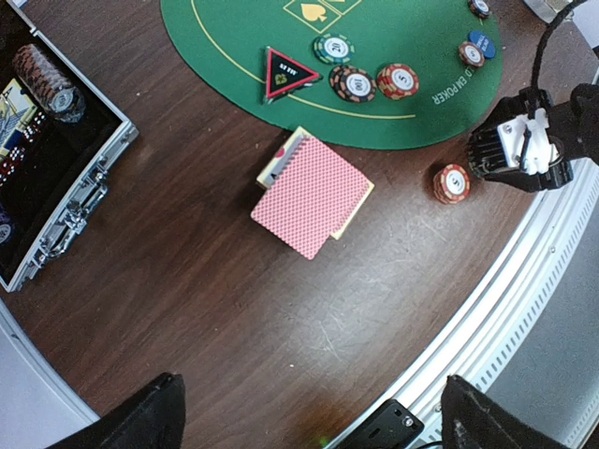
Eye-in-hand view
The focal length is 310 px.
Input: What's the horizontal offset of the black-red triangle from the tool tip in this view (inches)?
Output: Left by 0.9 inches.
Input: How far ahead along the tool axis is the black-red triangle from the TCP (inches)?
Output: 10.4 inches.
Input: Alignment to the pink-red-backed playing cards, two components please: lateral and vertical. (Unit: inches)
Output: Right by 0.1 inches / up by 0.2 inches.
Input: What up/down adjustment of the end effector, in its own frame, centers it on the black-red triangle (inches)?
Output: Up by 4.6 inches.
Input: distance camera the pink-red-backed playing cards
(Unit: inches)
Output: 10.4 inches.
